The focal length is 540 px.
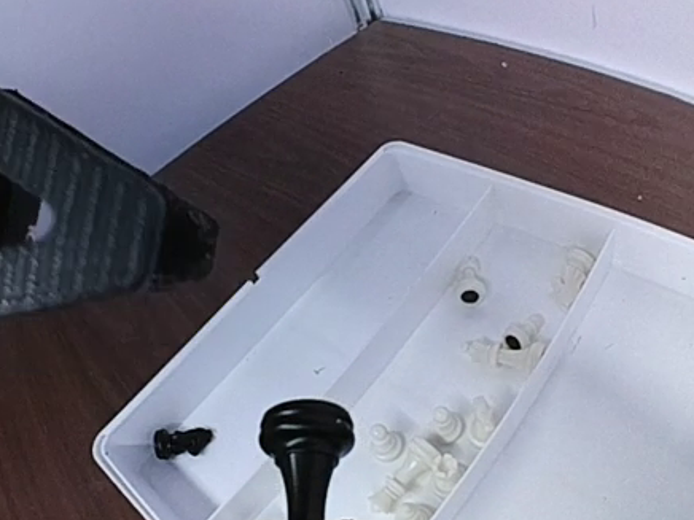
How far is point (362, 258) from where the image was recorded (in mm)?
351

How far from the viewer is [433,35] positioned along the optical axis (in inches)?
21.34

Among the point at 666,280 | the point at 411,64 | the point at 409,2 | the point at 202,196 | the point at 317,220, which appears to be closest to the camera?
the point at 666,280

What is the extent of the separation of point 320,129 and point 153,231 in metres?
0.42

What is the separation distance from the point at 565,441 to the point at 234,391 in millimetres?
185

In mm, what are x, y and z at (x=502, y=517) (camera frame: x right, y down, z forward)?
(73, 116, 221)

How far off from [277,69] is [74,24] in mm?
255

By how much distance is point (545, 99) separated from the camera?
0.42 metres

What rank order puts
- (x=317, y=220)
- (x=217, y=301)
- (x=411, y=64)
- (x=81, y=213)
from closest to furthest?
1. (x=81, y=213)
2. (x=317, y=220)
3. (x=217, y=301)
4. (x=411, y=64)

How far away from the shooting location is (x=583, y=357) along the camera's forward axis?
0.26 metres

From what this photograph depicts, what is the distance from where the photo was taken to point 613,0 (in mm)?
402

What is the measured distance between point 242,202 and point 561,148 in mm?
253

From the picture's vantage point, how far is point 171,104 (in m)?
0.54

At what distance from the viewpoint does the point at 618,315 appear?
10.70 inches

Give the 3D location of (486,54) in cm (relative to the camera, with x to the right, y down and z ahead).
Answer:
(13.9, -19.9, 49.2)

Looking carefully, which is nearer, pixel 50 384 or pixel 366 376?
pixel 366 376

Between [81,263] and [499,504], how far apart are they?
0.22m

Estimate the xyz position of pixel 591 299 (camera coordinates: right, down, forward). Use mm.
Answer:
(133, 21, 274)

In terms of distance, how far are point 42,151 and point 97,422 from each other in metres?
0.31

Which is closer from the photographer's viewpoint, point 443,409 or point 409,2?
point 443,409

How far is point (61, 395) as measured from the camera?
1.122ft

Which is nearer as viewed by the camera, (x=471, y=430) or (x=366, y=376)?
(x=471, y=430)

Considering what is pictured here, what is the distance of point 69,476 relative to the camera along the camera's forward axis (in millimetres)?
294
